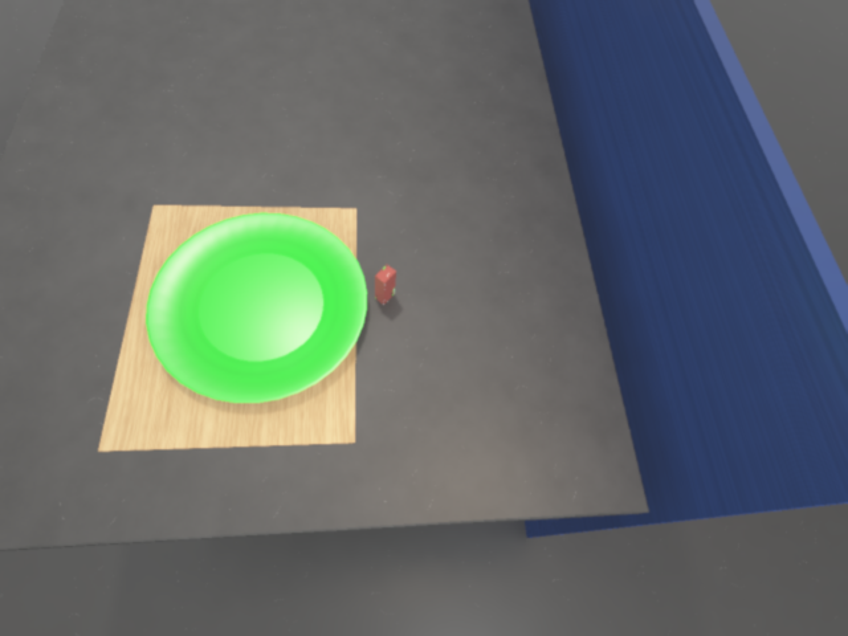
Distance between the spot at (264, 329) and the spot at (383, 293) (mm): 153
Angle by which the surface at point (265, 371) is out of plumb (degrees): 74
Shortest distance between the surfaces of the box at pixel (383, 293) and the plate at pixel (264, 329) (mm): 10
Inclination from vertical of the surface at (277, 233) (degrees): 75
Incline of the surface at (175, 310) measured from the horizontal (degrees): 15
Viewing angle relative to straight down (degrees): 26
